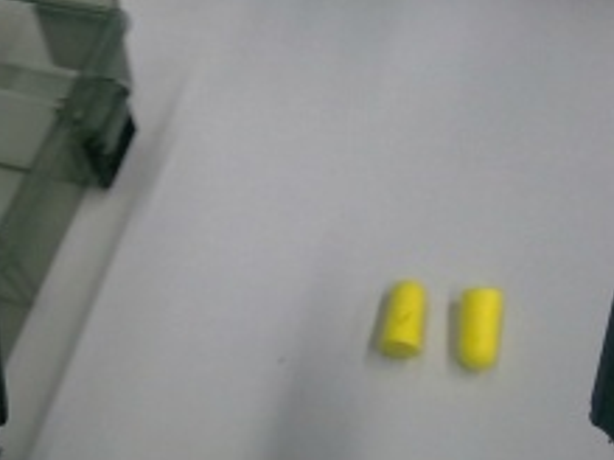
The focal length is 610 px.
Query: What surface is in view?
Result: It is a plain, pale grey or white surface.
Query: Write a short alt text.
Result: Two yellow foam earplug-like pieces lie on a pale surface near a clear container.
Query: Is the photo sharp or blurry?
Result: Somewhat blurry
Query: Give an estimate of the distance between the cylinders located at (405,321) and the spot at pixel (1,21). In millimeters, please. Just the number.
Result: 179
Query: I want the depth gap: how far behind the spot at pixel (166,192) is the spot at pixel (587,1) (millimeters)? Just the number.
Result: 69
